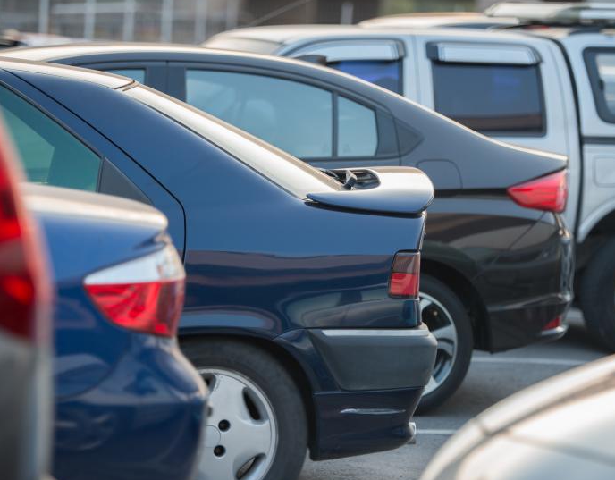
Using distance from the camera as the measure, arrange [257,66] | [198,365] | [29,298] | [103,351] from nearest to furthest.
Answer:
[29,298], [103,351], [198,365], [257,66]

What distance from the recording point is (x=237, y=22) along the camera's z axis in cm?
6617

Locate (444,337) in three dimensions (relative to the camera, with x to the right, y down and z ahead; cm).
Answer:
(66, 47, 1212)

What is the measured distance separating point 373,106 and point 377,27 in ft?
13.1

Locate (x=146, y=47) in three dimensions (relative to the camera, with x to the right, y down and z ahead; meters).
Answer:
(-0.74, -0.88, 11.51)

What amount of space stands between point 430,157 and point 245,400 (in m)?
3.82

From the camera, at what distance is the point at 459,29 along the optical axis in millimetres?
15837

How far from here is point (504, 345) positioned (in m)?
12.3

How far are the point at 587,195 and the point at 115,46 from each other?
4.69 metres

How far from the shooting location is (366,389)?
8.39 meters

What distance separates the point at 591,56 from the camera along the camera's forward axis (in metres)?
16.1

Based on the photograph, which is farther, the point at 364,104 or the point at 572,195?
the point at 572,195

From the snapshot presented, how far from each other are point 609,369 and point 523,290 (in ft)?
21.1

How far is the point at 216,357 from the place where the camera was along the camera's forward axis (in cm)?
828

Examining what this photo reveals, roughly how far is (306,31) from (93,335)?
941cm

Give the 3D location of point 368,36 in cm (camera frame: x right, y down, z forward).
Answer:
(36, -121, 1491)

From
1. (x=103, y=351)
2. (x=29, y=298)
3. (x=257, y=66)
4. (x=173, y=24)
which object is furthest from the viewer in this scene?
(x=173, y=24)

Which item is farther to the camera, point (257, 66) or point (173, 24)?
point (173, 24)

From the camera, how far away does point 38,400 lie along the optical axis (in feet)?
13.4

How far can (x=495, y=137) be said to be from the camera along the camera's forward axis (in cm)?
1531

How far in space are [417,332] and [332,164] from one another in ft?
12.0

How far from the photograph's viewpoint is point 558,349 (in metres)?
16.2
